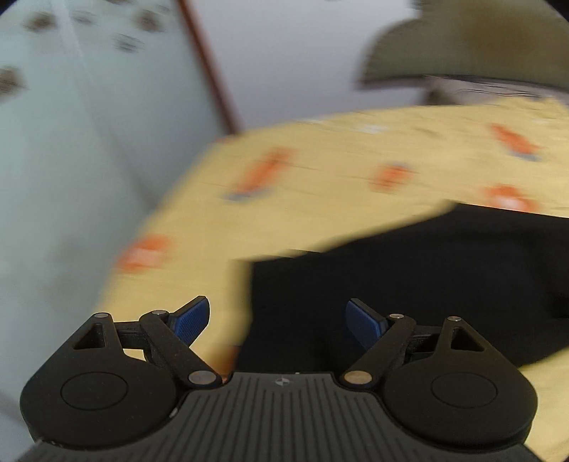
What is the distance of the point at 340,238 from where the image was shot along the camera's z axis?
13.14 inches

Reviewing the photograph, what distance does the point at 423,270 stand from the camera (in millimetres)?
253

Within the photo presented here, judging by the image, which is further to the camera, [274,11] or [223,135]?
[223,135]

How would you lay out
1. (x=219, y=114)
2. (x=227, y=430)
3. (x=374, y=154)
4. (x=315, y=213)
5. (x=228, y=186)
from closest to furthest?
(x=227, y=430), (x=315, y=213), (x=374, y=154), (x=228, y=186), (x=219, y=114)

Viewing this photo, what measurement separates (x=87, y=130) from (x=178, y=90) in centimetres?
57.8

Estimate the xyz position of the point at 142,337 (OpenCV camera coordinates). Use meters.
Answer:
(-0.053, 0.038, 0.086)

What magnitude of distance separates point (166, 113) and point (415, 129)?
905mm

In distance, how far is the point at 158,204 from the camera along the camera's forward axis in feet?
2.758

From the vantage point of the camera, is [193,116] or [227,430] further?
[193,116]

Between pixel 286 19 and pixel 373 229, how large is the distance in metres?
1.259

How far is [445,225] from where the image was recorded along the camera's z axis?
27.2 cm

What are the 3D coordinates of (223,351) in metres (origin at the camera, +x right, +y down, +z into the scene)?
(-0.061, 0.121, 0.258)

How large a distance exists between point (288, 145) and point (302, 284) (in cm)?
42.5

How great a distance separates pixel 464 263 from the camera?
0.227 metres

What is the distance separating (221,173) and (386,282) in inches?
18.60

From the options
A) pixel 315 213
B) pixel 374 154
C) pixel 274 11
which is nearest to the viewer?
pixel 315 213

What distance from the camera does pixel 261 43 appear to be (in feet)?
3.579

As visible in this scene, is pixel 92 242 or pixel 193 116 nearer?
pixel 92 242

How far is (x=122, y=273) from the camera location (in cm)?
42.0

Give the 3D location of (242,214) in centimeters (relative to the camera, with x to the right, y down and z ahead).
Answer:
(-6.5, -3.9, 44.4)

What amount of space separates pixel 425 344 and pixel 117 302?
437 millimetres

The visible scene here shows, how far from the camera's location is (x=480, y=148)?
0.388 metres

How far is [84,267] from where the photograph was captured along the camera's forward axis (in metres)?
0.535
